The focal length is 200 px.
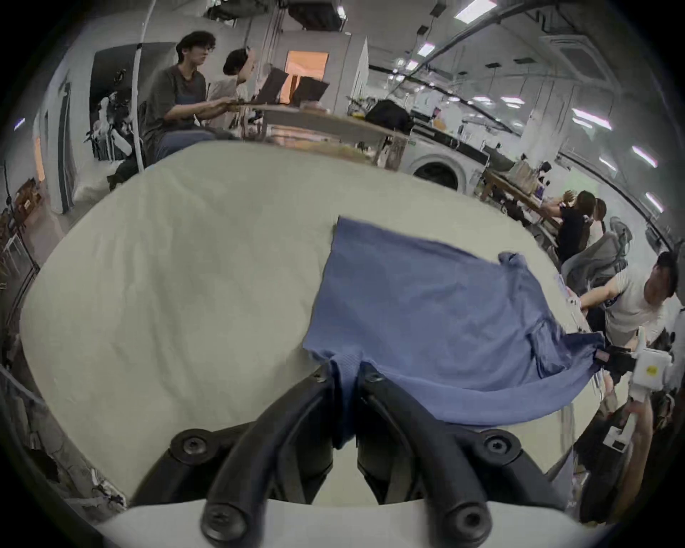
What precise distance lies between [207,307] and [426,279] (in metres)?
0.343

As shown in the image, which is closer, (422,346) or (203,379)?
(203,379)

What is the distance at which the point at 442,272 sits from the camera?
36.4cm

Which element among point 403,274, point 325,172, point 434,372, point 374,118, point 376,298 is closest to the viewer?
point 434,372

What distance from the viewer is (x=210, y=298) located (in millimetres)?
227

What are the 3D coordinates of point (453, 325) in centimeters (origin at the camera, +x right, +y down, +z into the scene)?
(17.4, 8.0, 28.2)

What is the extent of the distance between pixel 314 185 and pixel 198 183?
0.319 meters

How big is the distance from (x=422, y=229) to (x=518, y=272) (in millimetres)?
290

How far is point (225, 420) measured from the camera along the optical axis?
5.68 inches

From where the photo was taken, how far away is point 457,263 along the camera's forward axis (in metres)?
0.390

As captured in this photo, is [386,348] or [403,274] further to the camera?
[403,274]

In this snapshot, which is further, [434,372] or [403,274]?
[403,274]

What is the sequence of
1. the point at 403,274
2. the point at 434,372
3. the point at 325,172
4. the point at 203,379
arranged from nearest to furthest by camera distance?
1. the point at 203,379
2. the point at 434,372
3. the point at 403,274
4. the point at 325,172

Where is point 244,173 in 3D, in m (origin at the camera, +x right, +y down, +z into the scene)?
(-0.283, -0.290, 0.494)

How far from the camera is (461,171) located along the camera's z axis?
3.609 feet

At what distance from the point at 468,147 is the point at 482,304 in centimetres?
122.9

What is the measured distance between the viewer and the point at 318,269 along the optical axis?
0.302 m

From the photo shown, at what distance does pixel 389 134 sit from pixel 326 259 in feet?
3.007

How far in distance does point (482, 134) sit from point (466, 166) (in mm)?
7392

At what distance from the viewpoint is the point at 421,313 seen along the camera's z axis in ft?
0.942

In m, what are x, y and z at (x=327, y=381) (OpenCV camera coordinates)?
(-0.007, 0.049, 0.085)

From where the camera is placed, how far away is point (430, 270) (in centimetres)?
36.0

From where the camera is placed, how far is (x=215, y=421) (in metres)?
0.140
